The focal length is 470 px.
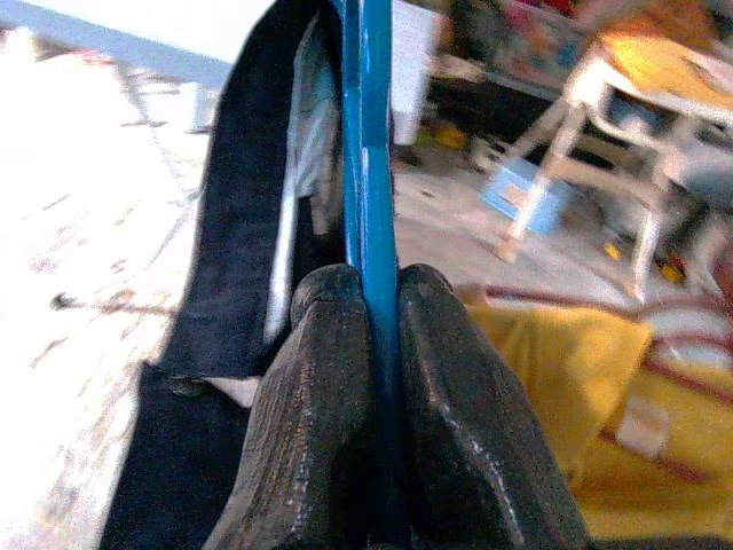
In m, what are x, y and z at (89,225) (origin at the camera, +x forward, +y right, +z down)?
(1.307, -0.773, -0.122)

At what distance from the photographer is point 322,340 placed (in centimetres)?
6.9

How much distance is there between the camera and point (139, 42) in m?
0.564

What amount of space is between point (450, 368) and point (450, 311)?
0.014 m

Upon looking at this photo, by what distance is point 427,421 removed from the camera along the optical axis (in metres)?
0.062

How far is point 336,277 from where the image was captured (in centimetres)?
8.7

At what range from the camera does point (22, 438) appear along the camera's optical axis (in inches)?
34.15

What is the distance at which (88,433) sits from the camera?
2.941 ft

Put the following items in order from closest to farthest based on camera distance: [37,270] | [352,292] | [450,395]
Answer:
[450,395] → [352,292] → [37,270]

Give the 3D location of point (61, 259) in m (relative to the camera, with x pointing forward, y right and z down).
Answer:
(1.193, -0.779, -0.023)

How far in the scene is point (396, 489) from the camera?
0.219 ft

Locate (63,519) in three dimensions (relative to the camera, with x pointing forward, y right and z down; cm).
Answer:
(79.0, -51.1, 42.6)

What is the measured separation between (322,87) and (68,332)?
43.49 inches

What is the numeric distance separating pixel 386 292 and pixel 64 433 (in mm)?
1038

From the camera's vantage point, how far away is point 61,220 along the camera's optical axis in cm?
129.7

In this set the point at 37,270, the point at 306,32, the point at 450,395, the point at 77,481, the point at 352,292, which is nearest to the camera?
the point at 450,395

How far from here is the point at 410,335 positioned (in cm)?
7.3

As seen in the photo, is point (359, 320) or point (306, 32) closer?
point (359, 320)

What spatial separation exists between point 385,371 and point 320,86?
132 mm

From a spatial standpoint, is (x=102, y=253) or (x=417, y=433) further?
(x=102, y=253)

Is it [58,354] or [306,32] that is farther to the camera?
[58,354]
